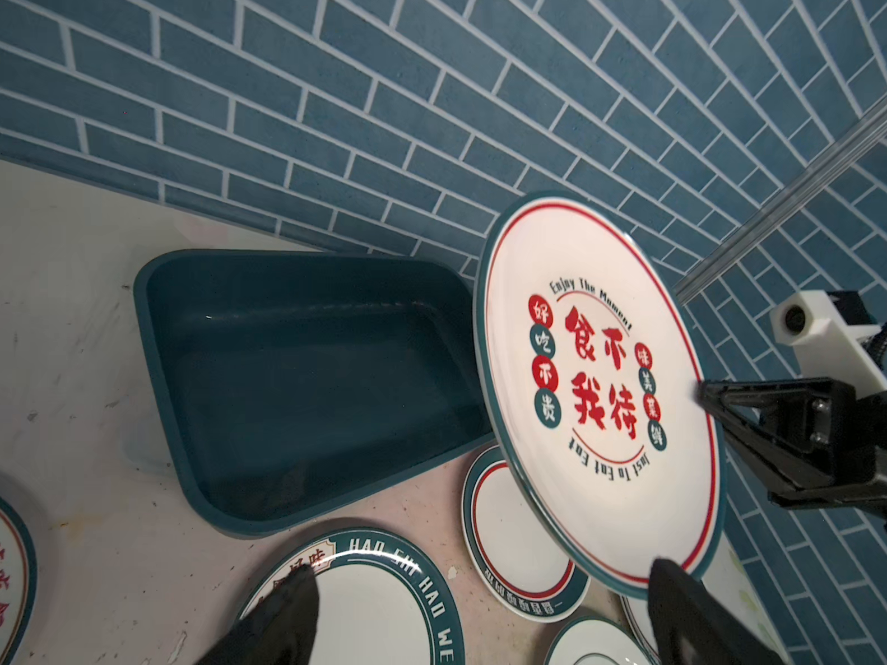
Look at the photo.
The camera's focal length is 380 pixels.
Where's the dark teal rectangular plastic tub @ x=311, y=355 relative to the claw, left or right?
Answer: left
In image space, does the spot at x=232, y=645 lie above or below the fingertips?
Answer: below
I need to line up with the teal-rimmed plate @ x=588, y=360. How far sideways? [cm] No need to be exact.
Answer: right 6
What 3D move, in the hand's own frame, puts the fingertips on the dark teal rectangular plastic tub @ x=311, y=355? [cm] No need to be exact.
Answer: left 18, then down 9, then forward 31
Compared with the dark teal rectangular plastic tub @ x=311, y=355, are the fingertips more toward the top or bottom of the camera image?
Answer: bottom
